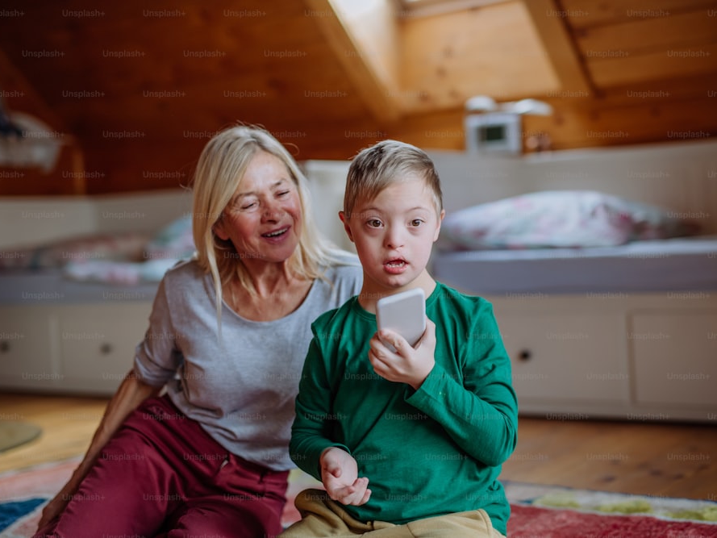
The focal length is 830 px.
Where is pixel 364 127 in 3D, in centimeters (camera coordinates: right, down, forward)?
(3, -69, 402)

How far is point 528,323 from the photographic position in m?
2.67

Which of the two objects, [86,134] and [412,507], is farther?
[86,134]

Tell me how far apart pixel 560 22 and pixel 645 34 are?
1.12 feet

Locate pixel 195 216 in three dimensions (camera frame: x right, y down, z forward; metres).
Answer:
(-0.29, -0.09, 1.48)

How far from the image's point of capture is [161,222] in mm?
4620

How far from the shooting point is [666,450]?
7.28 feet

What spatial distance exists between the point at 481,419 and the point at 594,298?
164cm

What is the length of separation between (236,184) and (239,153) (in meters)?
0.05

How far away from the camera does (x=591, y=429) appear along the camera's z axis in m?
2.52

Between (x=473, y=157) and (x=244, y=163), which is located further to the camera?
(x=473, y=157)

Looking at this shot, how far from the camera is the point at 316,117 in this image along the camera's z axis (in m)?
4.15

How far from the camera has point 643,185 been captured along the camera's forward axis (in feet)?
10.9

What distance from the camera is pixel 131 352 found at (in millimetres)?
3390

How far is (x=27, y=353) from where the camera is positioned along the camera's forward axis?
146 inches

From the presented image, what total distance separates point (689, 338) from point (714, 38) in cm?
128

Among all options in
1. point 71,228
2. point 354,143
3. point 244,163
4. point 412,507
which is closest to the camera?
point 412,507

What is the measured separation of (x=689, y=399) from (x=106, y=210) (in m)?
3.58

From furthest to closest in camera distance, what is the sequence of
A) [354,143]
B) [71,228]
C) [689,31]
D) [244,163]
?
[71,228]
[354,143]
[689,31]
[244,163]

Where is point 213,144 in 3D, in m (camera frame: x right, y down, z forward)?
(-0.26, -0.22, 1.47)

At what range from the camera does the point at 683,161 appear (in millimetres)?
3246

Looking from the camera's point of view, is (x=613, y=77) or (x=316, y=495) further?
(x=613, y=77)

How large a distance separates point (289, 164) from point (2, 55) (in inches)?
152
